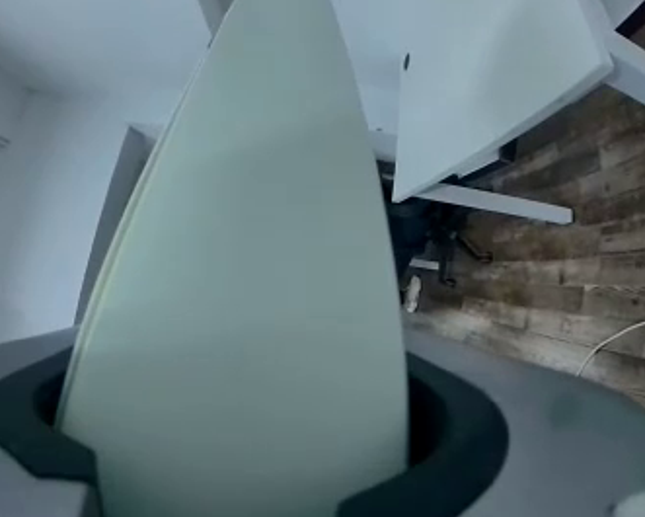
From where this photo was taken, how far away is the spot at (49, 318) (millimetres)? approximately 1335 mm
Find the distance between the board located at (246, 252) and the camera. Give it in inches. approximately 3.4 in
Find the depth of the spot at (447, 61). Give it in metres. approximately 0.647 m
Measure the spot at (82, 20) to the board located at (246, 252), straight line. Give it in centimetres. approximately 134.2 cm
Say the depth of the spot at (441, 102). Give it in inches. approximately 27.4 in
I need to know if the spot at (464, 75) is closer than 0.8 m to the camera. yep
